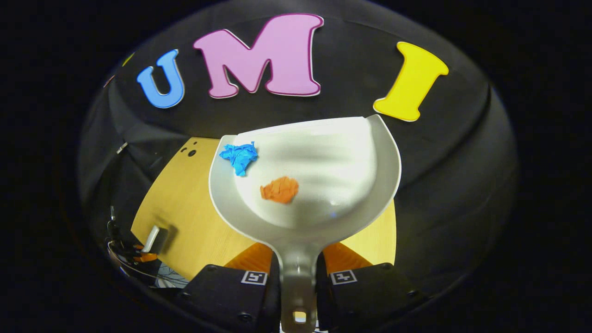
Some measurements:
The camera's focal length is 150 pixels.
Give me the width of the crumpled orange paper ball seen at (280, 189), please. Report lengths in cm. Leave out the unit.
4.2
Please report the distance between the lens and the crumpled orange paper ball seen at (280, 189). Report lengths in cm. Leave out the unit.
17.2
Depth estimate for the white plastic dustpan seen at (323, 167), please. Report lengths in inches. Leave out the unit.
6.8
